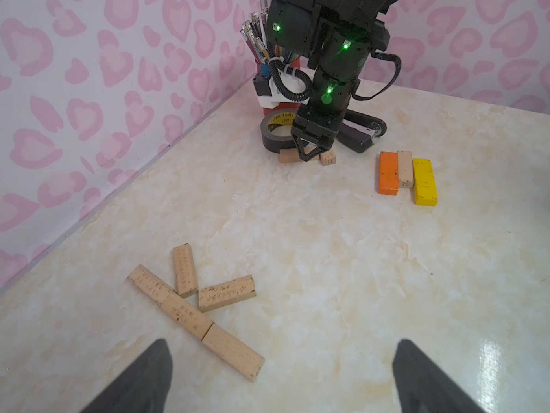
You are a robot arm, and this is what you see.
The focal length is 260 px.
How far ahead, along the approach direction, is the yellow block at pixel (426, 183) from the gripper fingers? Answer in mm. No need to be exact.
337 mm

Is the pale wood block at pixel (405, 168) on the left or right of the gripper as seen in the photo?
right

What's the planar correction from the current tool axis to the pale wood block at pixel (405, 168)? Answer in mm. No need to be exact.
right by 213 mm / down by 70 mm

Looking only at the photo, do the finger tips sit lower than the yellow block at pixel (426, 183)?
yes

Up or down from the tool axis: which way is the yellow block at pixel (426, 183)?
down

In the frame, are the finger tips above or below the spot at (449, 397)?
above

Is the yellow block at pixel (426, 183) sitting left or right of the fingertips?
right

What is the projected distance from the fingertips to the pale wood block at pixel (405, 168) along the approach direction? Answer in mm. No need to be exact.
370 mm

